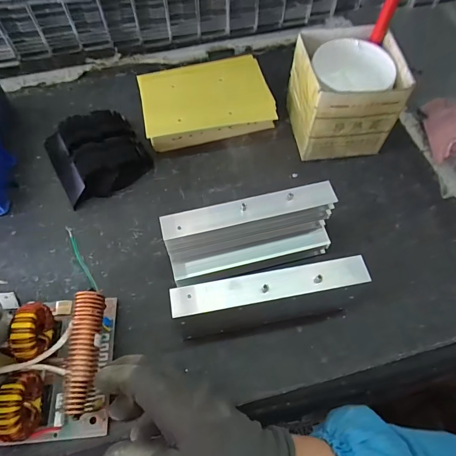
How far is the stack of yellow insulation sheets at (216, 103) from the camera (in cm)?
48.9
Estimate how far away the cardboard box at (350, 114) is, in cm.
46.1
